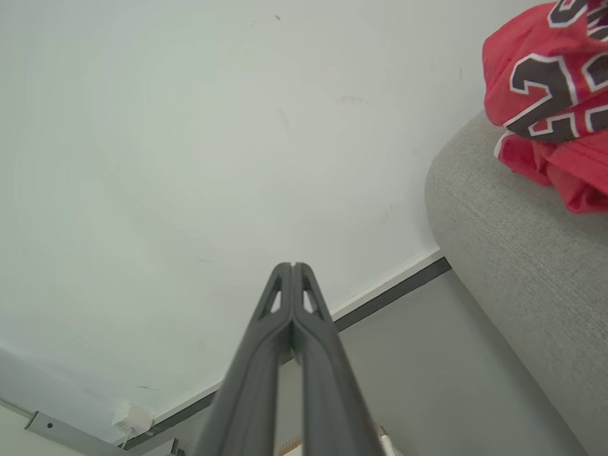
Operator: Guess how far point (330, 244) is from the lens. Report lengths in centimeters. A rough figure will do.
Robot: 65
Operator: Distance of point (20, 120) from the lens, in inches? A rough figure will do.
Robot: 20
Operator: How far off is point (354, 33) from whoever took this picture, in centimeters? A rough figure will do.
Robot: 48
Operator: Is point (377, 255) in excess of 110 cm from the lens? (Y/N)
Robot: N
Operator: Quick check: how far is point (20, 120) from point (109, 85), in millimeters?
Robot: 178
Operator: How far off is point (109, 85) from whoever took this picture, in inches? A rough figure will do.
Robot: 20
